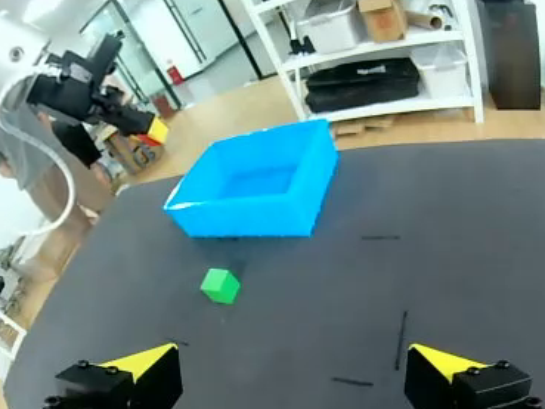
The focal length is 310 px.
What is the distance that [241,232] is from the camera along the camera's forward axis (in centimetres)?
43.0

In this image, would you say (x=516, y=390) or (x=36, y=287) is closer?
(x=516, y=390)

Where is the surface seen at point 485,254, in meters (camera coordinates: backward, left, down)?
(-0.256, -0.210, 0.045)

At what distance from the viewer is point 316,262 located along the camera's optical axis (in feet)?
1.15

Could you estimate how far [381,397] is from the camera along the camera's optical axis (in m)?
0.21

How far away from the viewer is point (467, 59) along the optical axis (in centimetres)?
134.3

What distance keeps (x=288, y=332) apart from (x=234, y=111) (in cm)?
311.0

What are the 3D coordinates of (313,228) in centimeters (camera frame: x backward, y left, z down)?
(-39.2, -5.2, 3.0)

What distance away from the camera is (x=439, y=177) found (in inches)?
14.14

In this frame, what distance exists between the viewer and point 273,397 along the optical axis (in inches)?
9.82

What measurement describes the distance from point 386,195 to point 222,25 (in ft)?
12.70

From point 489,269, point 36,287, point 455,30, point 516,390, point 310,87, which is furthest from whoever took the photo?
point 36,287

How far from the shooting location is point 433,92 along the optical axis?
5.075 feet

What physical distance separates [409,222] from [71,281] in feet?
2.32

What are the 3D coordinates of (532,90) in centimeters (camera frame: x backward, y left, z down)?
(-128.3, -149.0, -74.5)

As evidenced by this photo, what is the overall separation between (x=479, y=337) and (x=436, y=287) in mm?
67

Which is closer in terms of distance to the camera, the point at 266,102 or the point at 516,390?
the point at 516,390

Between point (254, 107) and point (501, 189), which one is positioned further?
point (254, 107)

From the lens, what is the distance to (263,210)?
0.37 metres

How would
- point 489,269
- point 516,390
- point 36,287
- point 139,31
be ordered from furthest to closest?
1. point 139,31
2. point 36,287
3. point 489,269
4. point 516,390

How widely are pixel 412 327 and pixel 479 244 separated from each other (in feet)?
0.38

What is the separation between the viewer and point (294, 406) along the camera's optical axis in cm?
23.5

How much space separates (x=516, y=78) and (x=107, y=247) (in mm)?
2059
